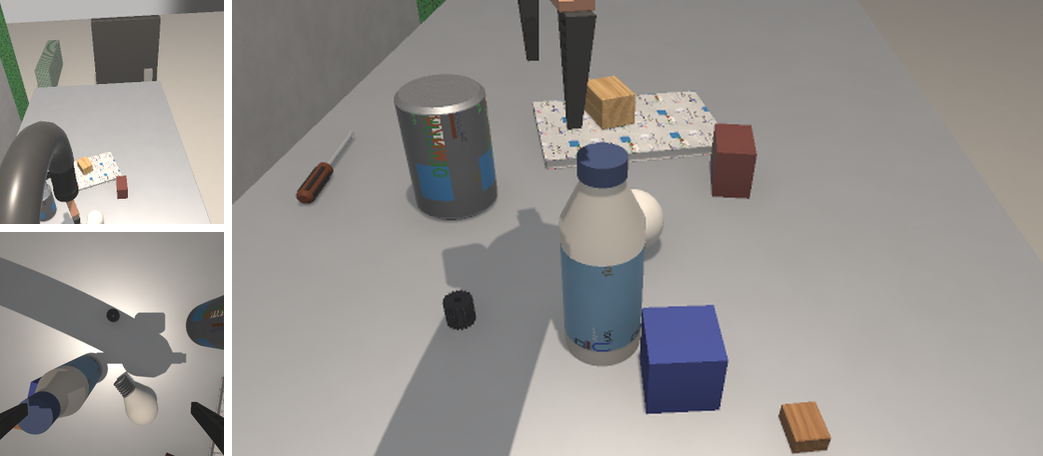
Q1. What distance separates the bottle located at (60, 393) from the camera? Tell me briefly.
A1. Along the camera's viewing axis, the bottle located at (60, 393) is 14.2 cm out.

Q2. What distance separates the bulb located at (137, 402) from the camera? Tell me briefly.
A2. Along the camera's viewing axis, the bulb located at (137, 402) is 22.0 cm out.

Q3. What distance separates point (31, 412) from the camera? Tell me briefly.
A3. Along the camera's viewing axis, point (31, 412) is 12.3 cm out.

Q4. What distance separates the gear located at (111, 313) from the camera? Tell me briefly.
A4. Along the camera's viewing axis, the gear located at (111, 313) is 24.0 cm out.

